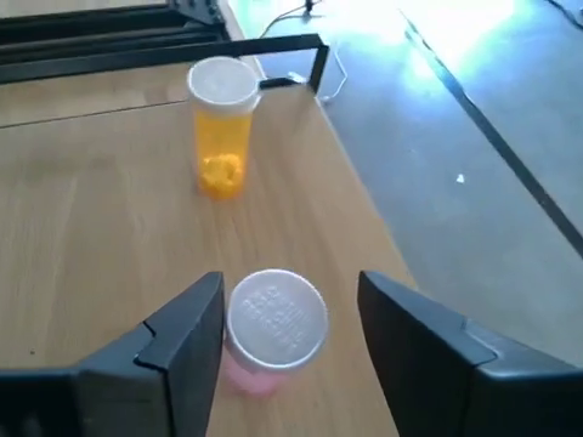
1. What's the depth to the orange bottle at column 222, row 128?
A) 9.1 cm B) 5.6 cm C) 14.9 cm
C
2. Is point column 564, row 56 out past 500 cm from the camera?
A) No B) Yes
A
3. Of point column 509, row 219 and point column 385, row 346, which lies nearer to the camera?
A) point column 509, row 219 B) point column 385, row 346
B
